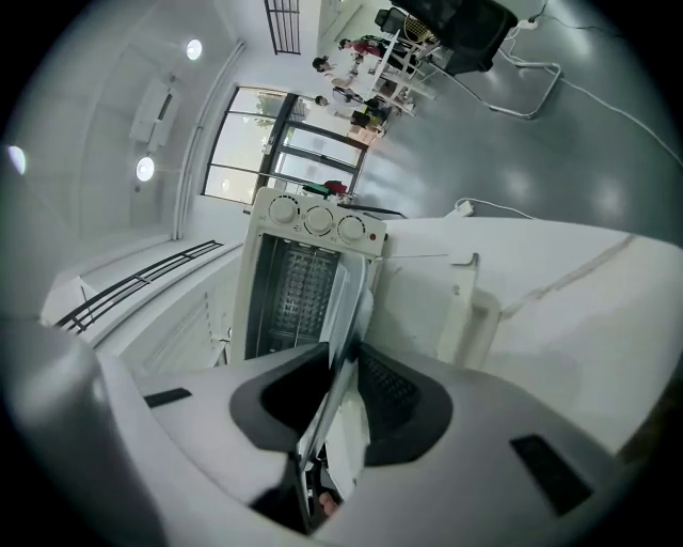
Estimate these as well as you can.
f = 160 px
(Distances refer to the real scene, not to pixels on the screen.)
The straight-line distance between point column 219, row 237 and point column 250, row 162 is 230.6 cm.
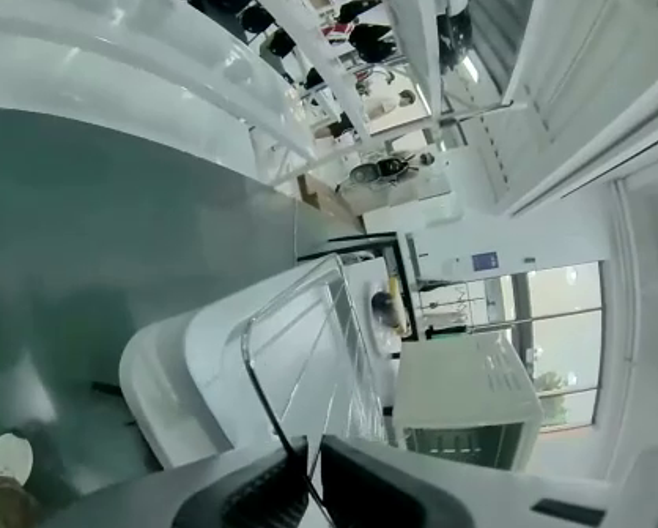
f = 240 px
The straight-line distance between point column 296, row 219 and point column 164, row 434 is 205.9 cm.
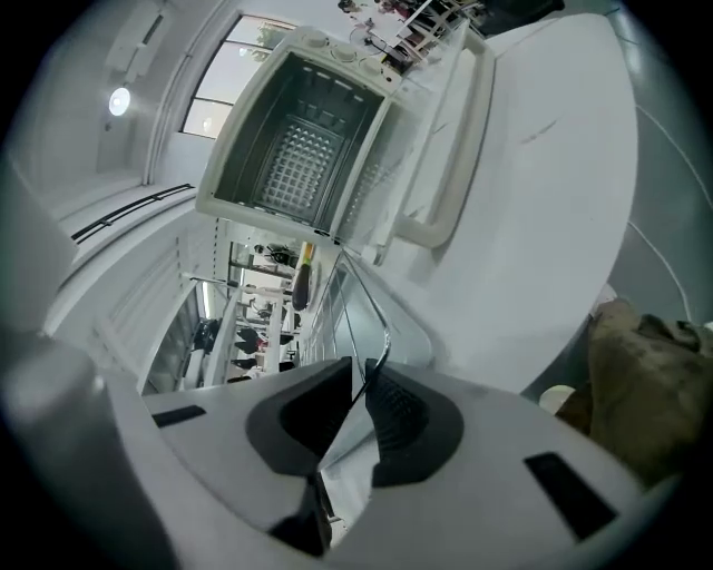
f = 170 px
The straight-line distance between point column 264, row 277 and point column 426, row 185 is 585.9 cm.
